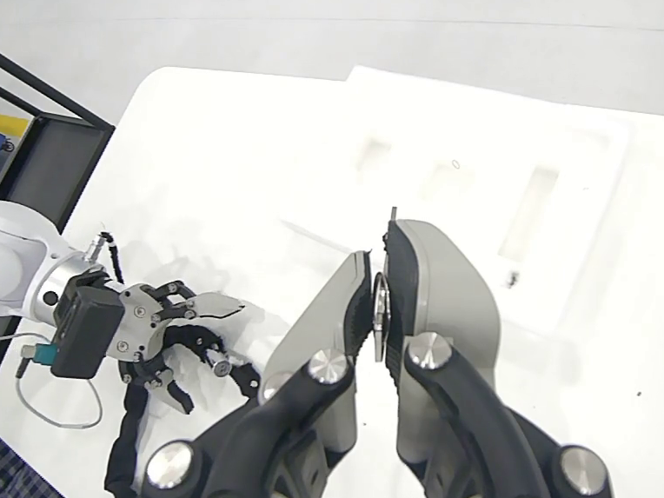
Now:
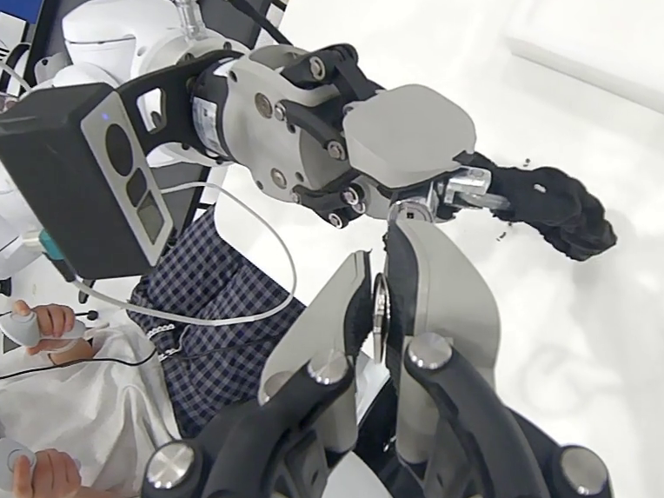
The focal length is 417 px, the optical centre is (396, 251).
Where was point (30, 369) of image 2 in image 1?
out of view
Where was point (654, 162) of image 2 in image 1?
hidden
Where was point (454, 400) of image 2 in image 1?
on the gripper
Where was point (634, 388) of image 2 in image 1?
out of view
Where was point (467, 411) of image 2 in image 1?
on the gripper
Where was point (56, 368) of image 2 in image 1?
out of view
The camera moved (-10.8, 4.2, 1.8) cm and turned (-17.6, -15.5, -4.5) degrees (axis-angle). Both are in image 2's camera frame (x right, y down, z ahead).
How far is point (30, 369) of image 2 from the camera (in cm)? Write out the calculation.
In image 1: out of view, so can't triangulate
Estimated depth ≈ 70.4 cm
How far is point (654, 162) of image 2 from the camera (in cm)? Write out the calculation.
In image 1: hidden, so can't triangulate
Estimated depth ≈ 37.7 cm
